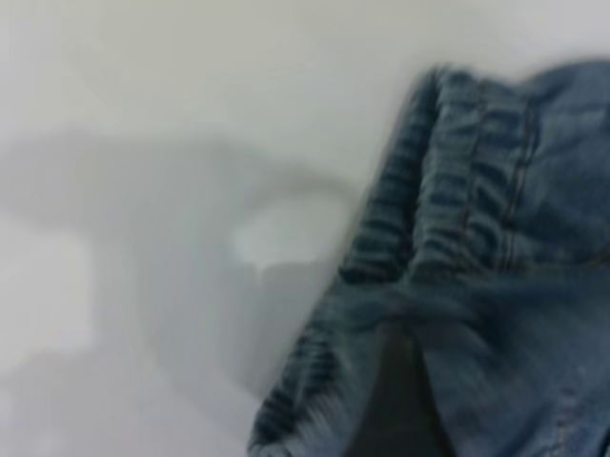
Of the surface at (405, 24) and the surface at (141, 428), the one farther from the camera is the surface at (405, 24).
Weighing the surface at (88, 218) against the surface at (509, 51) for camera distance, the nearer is the surface at (88, 218).
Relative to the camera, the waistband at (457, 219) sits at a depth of 226mm.
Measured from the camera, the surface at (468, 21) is 250mm away.
